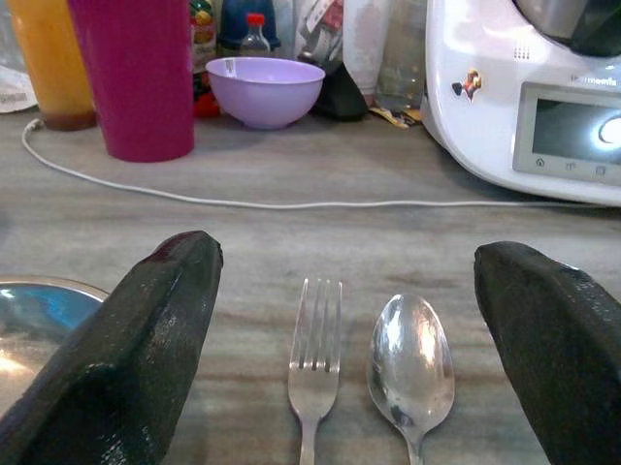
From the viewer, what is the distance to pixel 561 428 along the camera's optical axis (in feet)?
0.225

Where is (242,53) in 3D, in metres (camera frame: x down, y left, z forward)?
(-0.229, 0.090, 0.516)

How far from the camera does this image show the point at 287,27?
1.801ft

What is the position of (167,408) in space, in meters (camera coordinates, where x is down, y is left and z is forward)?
(0.032, 0.025, 0.069)

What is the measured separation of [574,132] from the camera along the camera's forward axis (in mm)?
339

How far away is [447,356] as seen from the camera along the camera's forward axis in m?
0.178

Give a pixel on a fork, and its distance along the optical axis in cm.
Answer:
(313, 362), 18.4 cm

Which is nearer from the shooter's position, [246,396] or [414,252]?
[246,396]

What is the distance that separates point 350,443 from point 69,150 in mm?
366

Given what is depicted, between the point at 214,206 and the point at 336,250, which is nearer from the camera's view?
the point at 336,250

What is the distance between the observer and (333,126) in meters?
0.496

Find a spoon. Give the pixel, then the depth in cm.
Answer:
[412,362], 16.9 cm

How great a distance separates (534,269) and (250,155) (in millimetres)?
347

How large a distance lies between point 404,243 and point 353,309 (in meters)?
0.083

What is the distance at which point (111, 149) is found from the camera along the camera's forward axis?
1.199ft

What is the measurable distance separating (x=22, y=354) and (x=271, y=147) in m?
0.299

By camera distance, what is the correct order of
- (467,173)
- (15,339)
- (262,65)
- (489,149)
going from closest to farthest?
(15,339), (489,149), (467,173), (262,65)

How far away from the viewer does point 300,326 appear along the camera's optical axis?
207mm

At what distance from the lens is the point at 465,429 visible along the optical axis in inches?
6.67
